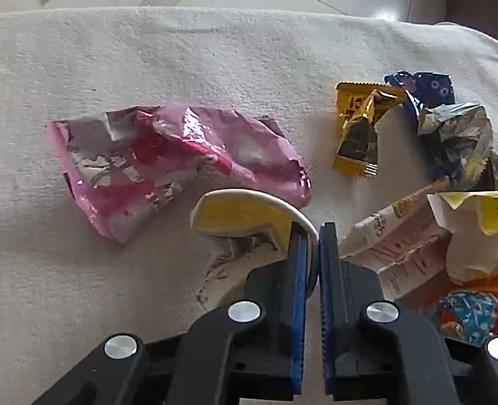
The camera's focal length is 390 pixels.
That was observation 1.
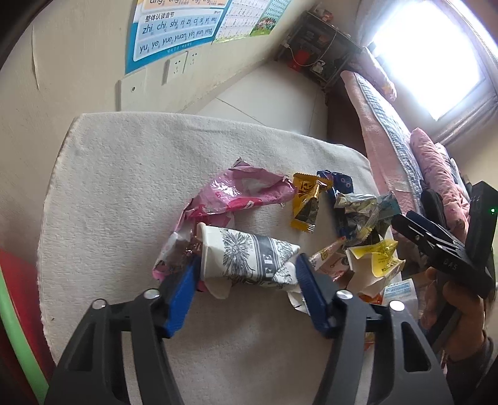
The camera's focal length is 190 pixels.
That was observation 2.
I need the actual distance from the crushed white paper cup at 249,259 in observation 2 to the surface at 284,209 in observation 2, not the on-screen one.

11.2 centimeters

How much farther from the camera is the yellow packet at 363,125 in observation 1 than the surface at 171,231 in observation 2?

8.4 centimeters

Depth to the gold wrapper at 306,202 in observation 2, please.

19.3 centimeters

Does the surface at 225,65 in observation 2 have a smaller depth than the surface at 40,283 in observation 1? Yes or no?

no

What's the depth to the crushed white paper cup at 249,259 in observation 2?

11.8 centimeters

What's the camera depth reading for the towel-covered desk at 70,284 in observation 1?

19.9 centimeters

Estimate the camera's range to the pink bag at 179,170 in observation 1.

21.8 centimeters

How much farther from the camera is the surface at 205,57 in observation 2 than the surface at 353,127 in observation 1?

28.8 centimeters

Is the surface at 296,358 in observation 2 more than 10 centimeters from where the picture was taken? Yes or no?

yes

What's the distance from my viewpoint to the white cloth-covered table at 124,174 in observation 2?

15.4 centimeters

